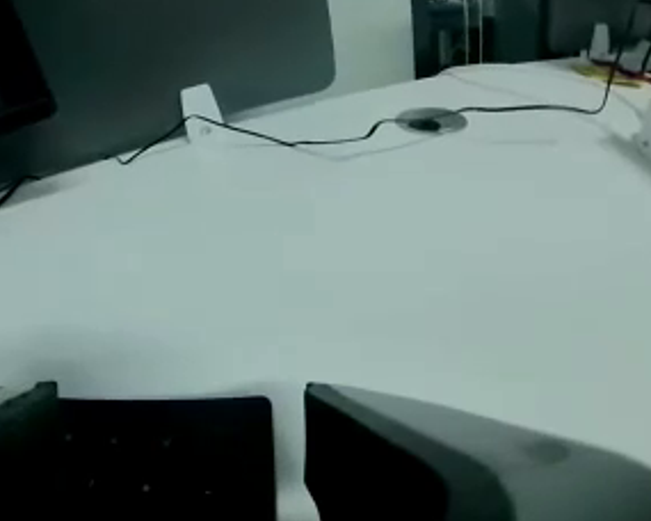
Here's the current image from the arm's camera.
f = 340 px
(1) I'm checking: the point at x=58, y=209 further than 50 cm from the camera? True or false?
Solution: false
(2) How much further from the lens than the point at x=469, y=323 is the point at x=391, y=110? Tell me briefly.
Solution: Looks like 19.0 cm.
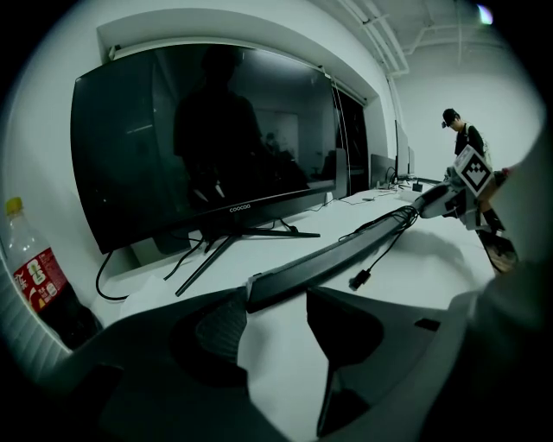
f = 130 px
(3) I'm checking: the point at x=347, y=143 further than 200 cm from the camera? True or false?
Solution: false
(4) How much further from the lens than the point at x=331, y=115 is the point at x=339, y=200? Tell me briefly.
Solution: Looks like 32.3 cm.
